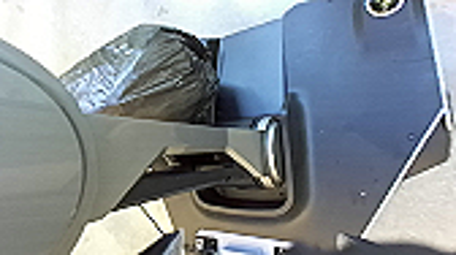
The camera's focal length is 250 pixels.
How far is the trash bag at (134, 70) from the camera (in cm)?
42.3
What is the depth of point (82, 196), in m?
0.15
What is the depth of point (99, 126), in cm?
16.8
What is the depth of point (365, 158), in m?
0.39
